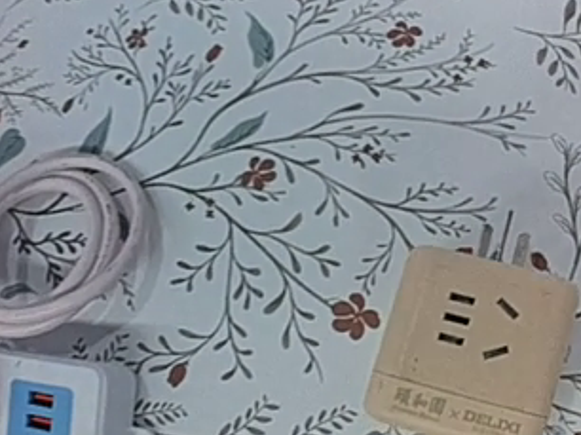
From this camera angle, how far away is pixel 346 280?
0.261 m

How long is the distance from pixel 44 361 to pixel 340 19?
20.2cm

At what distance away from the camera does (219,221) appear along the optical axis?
28.3 cm

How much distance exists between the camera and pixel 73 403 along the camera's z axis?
247 millimetres

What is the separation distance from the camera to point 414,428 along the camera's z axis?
18.7cm

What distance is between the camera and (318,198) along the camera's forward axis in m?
0.273

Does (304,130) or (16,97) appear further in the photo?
(16,97)

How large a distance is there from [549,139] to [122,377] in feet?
0.667

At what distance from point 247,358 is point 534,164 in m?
0.142

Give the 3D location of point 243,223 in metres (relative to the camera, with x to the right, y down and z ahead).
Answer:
(-0.020, 0.002, 0.280)

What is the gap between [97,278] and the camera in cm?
25.9

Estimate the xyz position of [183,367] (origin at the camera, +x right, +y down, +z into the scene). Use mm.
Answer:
(-46, 64, 270)

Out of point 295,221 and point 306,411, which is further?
point 295,221

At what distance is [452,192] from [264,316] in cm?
9.2

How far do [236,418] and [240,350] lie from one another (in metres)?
0.029

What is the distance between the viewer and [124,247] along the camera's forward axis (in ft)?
0.888

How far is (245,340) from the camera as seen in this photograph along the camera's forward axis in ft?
0.871

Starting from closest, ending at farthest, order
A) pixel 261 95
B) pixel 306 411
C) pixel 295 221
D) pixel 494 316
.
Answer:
1. pixel 494 316
2. pixel 306 411
3. pixel 295 221
4. pixel 261 95

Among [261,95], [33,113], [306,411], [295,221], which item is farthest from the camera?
[33,113]

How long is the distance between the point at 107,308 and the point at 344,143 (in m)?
0.130

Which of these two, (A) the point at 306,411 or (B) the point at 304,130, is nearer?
(A) the point at 306,411

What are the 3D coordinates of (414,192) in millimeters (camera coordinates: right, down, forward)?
(51, -10, 262)

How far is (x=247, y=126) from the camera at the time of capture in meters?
0.291
